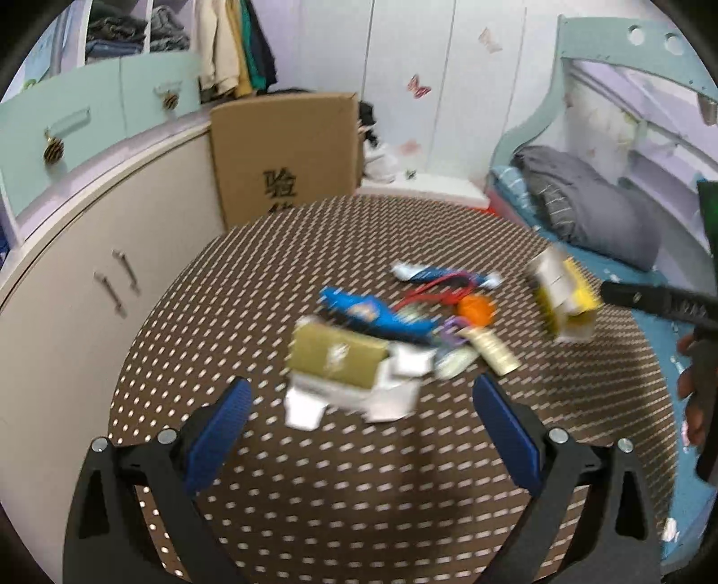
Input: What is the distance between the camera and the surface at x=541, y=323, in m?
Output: 0.223 m
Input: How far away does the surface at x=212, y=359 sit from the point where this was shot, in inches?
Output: 7.0 in
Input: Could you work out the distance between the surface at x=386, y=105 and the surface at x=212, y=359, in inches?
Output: 57.2 in
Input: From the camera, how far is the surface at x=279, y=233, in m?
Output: 0.296 m
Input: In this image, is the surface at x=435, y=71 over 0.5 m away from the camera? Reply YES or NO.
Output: YES
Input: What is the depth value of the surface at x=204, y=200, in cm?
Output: 72.1 cm
